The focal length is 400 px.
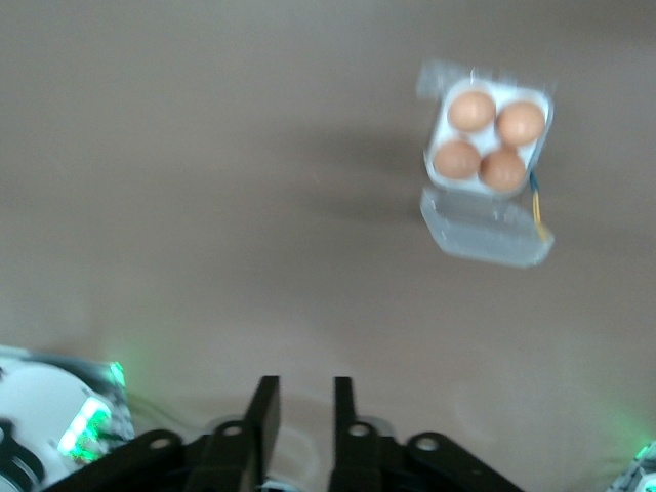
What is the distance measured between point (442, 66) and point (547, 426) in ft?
1.859

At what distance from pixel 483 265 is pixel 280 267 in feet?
0.812

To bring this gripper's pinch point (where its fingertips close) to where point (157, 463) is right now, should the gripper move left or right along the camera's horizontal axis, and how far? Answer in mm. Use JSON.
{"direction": "left", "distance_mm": 35}

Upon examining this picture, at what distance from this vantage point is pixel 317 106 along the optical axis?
39.7cm

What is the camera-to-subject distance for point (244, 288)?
20.16 inches

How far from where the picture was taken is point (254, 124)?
40.9 cm

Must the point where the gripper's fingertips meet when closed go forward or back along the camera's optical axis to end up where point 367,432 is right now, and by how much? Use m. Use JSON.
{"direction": "back", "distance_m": 0.048}

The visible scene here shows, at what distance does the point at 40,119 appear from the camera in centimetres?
41.6

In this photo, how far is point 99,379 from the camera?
2.029 ft

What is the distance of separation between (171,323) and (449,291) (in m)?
0.377

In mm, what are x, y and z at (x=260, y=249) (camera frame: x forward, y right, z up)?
(483, -85, 1)

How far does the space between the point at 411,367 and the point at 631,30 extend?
44.9cm

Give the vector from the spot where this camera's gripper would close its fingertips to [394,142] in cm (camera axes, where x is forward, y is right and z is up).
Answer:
(24.7, 7.5, 17.4)

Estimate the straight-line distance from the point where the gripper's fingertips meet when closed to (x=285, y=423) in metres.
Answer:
0.537

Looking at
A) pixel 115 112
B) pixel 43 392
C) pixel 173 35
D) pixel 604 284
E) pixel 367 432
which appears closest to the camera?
pixel 367 432

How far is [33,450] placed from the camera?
51.8 cm

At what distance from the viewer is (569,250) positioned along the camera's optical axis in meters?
0.460

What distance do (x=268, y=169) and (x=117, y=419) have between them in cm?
52.5

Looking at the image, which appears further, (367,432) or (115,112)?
(115,112)

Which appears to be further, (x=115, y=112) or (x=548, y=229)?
(x=548, y=229)

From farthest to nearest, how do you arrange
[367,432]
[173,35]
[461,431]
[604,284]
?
[461,431] > [604,284] > [173,35] > [367,432]

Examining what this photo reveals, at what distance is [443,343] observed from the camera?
0.542 meters

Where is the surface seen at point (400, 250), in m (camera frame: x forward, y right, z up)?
(0.475, 0.082, 0.000)

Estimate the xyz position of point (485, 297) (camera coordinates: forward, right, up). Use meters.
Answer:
(0.500, 0.195, -0.060)

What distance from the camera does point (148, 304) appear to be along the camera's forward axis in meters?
0.534

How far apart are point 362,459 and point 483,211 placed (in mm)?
379

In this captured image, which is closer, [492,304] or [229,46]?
[229,46]
